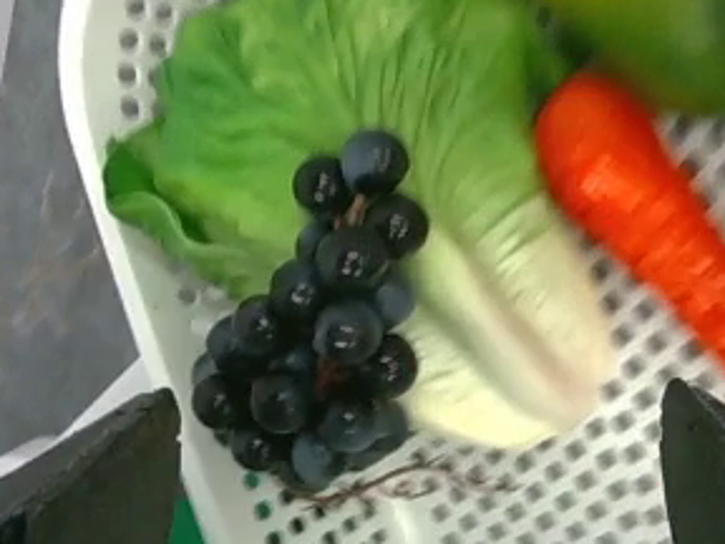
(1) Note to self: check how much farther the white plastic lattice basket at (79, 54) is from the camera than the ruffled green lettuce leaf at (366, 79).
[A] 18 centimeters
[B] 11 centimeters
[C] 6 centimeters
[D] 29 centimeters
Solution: C
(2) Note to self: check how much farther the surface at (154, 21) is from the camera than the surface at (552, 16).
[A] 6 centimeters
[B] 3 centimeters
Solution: A
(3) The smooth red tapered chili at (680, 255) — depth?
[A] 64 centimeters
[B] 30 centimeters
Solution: B
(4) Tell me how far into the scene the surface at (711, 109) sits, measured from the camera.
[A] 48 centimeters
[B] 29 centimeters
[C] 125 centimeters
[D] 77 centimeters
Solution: B
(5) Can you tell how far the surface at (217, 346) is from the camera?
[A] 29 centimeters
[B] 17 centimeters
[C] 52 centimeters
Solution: A
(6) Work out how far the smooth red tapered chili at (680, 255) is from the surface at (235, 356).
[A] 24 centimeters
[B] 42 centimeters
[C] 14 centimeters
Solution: C
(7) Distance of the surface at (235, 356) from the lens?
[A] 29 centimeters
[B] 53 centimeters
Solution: A
